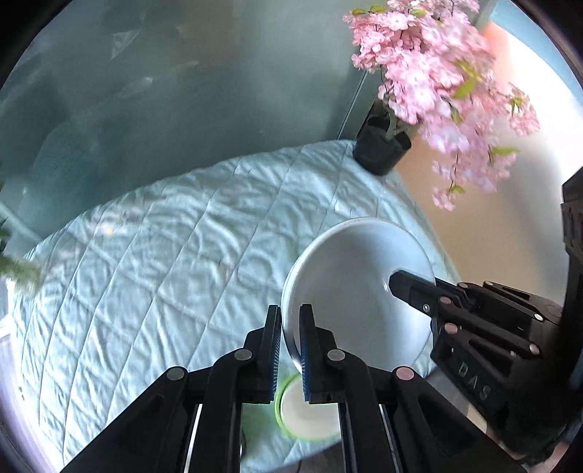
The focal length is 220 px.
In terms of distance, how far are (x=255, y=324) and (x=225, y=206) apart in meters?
0.217

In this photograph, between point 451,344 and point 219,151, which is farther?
point 219,151

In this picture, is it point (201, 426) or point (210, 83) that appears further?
point (210, 83)

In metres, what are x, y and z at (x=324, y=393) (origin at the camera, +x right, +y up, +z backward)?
(0.011, -0.047, -0.064)

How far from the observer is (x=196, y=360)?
29.6 cm

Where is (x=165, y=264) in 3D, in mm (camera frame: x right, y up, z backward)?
(-218, -21, -343)

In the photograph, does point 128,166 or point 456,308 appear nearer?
point 456,308

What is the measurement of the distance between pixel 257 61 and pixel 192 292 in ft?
1.549

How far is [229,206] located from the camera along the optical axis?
39.9 centimetres

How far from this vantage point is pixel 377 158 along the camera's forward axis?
1.570 feet

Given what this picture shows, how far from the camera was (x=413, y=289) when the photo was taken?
128 millimetres

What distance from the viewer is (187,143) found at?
1.520ft

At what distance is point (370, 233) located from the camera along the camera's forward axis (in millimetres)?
134

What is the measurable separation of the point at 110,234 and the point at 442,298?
0.501 m

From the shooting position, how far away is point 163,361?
0.931 ft

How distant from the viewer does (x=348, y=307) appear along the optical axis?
5.74 inches

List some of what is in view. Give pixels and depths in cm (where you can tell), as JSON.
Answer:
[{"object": "glass wall", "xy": [182, 91]}, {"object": "pale blue quilted cloth", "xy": [153, 269], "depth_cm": 33.6}, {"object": "green-rimmed white dish", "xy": [306, 411], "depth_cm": 28.2}, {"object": "black pot", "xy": [381, 149], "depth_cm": 45.1}]

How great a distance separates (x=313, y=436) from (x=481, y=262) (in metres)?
0.525
